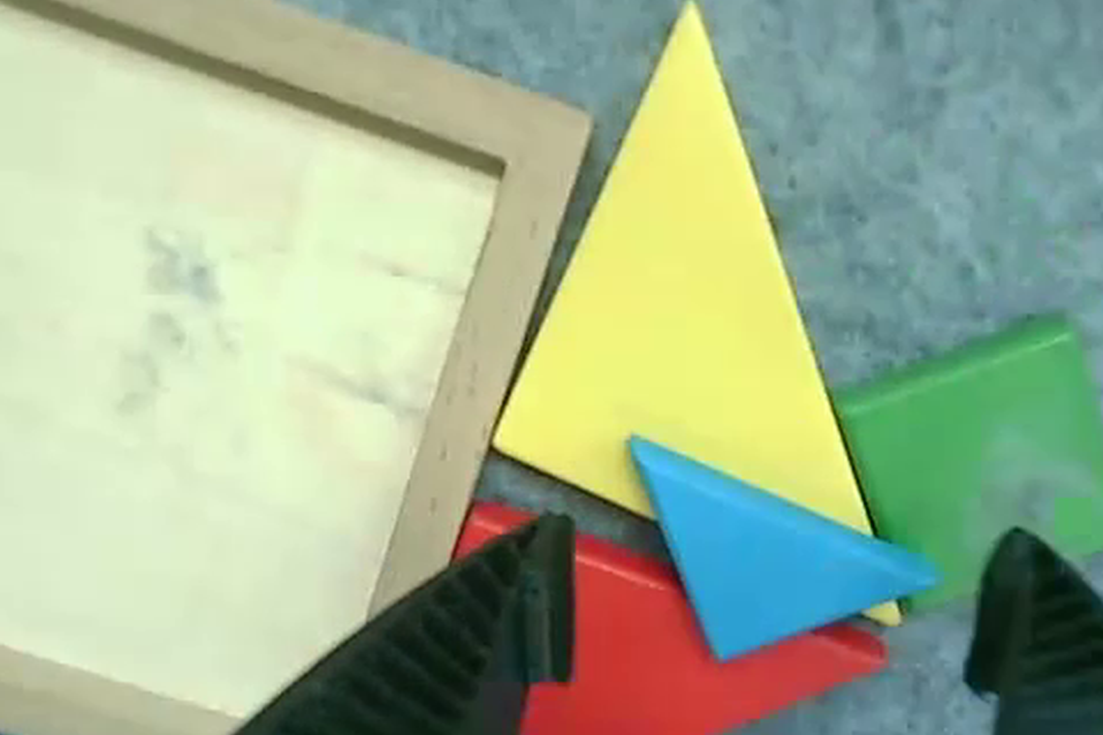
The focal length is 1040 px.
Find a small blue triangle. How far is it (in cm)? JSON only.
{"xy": [774, 570], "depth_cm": 14.6}
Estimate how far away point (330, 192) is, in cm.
15.1
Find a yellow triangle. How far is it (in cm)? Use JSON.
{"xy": [671, 339], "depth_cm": 14.7}
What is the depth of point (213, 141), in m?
0.149
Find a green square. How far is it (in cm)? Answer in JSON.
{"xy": [977, 443], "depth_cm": 15.1}
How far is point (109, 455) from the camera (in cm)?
16.1
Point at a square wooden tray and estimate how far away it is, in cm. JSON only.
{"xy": [215, 245], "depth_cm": 15.3}
